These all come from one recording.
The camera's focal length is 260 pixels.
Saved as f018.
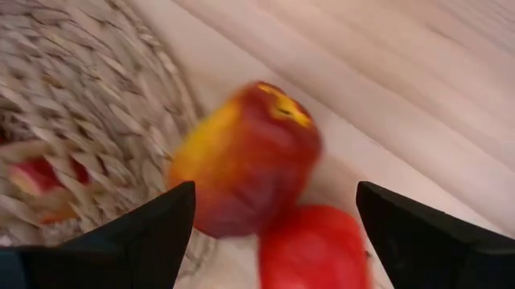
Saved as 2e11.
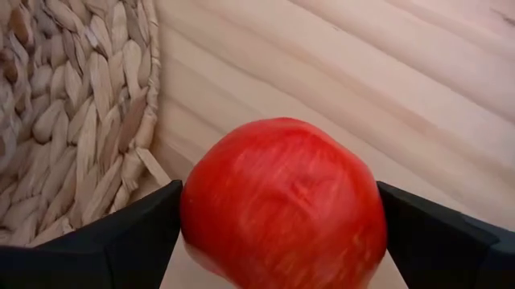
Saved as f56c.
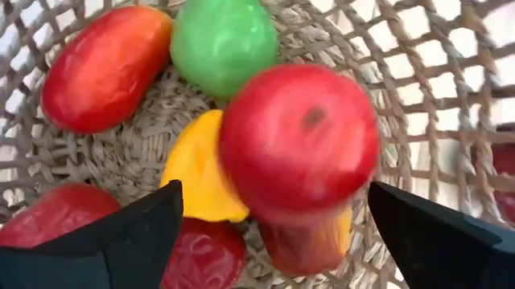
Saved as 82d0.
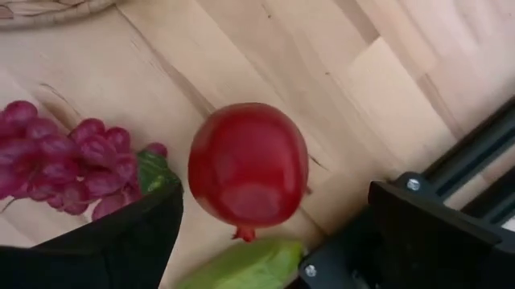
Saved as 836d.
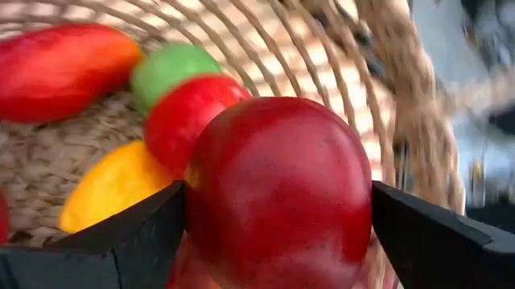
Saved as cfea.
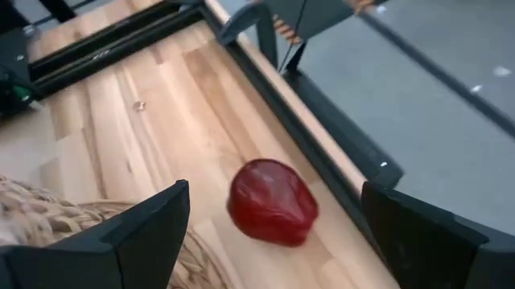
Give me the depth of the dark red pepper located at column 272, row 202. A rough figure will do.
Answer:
Approx. 0.22 m
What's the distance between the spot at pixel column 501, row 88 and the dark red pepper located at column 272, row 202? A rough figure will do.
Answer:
Approx. 1.60 m
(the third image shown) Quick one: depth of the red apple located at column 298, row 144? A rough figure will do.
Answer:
Approx. 0.12 m
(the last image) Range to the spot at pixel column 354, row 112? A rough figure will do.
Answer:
Approx. 1.30 m
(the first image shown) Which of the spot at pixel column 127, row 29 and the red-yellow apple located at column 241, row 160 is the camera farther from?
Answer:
The spot at pixel column 127, row 29
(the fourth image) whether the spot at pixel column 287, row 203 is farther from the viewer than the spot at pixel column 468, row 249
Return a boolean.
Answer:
True
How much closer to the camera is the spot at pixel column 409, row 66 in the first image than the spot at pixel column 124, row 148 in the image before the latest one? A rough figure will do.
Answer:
0.05 m
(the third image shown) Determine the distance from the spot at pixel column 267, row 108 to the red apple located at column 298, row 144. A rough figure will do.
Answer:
Approx. 0.02 m
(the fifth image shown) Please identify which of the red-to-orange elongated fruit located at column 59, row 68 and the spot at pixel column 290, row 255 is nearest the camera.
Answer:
The spot at pixel column 290, row 255
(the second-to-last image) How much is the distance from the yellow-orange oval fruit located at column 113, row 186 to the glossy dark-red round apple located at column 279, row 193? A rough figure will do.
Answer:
Approx. 0.14 m
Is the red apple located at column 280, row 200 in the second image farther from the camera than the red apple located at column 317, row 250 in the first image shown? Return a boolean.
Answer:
False
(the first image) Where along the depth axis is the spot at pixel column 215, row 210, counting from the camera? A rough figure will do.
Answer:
Approx. 0.13 m
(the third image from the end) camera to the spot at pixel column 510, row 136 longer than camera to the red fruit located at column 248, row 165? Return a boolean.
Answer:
True
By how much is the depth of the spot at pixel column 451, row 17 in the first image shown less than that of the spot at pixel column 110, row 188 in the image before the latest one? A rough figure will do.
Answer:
0.05 m
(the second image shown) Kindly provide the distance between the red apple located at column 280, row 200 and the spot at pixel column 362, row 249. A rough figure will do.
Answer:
Approx. 0.03 m
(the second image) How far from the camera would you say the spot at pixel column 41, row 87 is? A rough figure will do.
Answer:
Approx. 0.15 m
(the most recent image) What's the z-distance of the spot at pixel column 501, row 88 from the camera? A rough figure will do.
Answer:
Approx. 1.26 m
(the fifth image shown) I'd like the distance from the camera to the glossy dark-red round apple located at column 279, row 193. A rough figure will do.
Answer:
Approx. 0.08 m
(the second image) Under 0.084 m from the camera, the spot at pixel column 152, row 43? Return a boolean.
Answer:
False
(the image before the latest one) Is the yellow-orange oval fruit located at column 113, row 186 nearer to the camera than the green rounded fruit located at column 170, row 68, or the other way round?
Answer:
The yellow-orange oval fruit
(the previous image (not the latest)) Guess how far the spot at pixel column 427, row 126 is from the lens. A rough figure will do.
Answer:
Approx. 0.17 m
